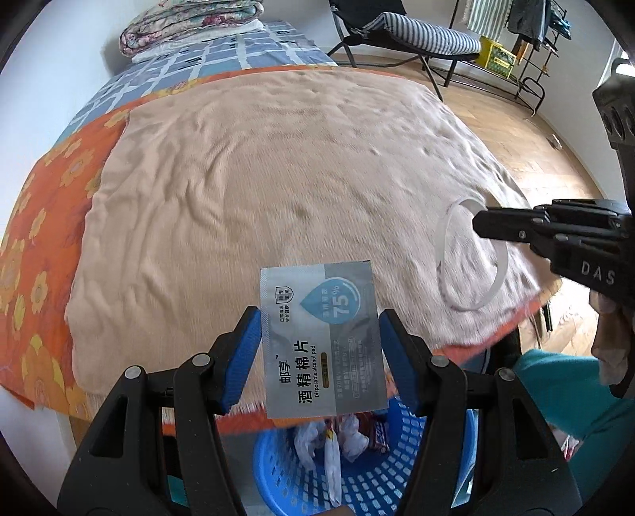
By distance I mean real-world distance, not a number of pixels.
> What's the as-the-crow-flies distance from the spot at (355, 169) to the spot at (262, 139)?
12.2 cm
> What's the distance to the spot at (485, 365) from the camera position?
43.8 cm
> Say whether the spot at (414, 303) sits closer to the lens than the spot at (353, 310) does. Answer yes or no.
no
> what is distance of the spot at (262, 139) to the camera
27.9 cm
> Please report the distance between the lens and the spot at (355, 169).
26.8 cm
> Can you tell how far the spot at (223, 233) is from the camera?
21.3 cm
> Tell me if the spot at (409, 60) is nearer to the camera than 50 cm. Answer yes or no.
no
